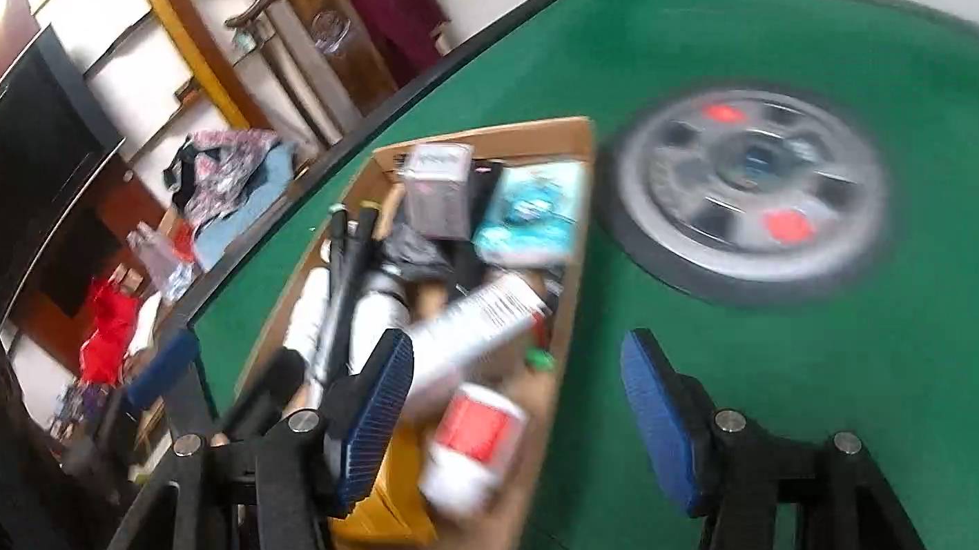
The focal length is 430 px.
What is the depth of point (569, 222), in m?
0.23
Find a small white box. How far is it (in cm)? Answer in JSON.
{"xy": [434, 174], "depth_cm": 22.4}
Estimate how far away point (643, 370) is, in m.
0.10
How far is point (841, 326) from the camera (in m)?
0.16
